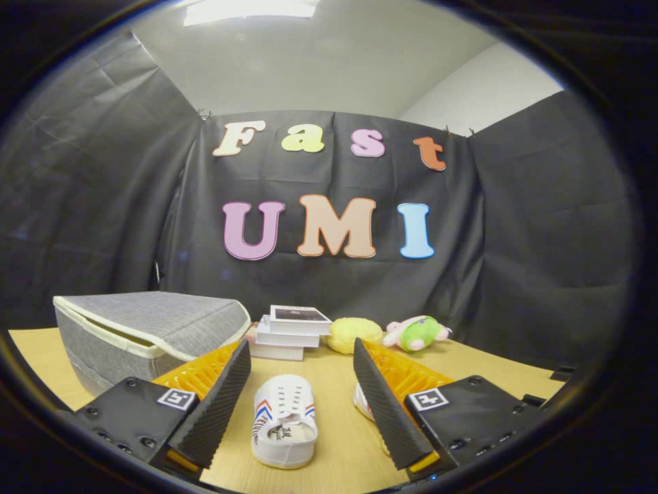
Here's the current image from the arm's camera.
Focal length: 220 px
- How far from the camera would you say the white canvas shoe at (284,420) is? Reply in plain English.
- From the viewpoint of this photo, the white canvas shoe at (284,420) is 7.8 in away.
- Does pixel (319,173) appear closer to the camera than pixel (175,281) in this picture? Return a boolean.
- false
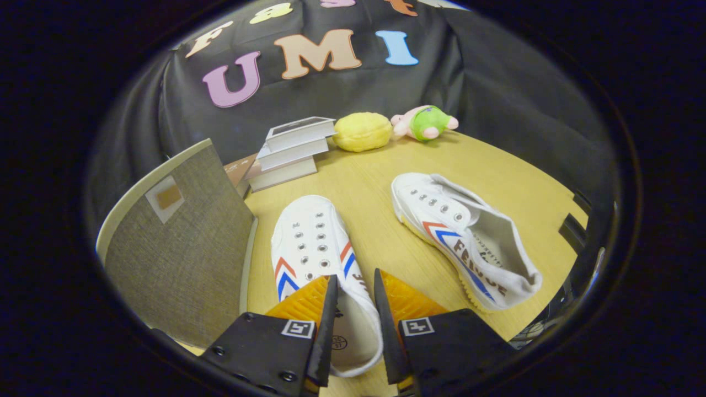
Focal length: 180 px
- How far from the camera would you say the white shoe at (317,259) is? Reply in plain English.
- From the viewpoint of this photo, the white shoe at (317,259) is 5.9 in away.
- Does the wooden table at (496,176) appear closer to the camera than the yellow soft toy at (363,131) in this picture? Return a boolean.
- true
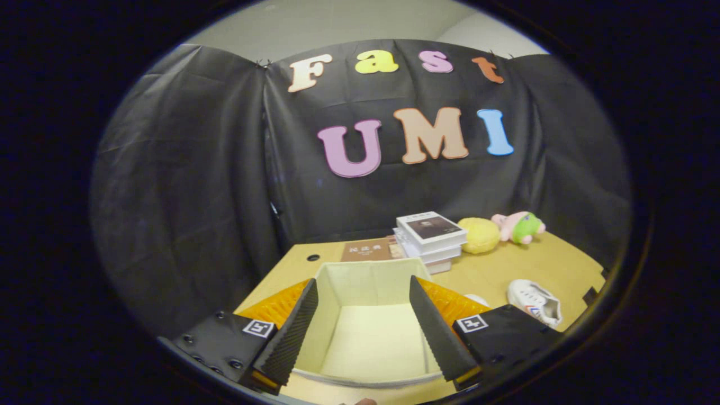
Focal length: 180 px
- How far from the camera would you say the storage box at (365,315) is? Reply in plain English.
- From the viewpoint of this photo, the storage box at (365,315) is 13.6 in away.
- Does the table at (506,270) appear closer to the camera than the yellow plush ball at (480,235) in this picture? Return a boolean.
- true
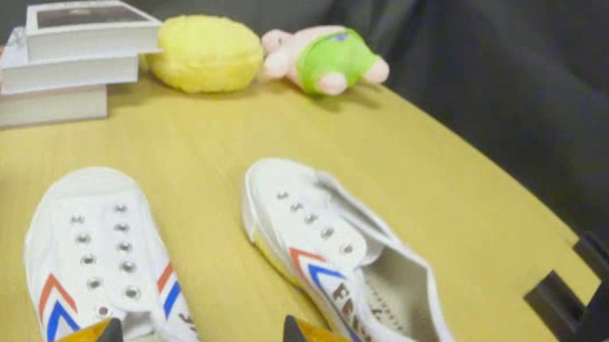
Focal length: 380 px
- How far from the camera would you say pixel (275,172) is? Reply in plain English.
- From the viewpoint of this photo, pixel (275,172) is 11.4 in away.
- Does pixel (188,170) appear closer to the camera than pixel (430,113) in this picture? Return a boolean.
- true
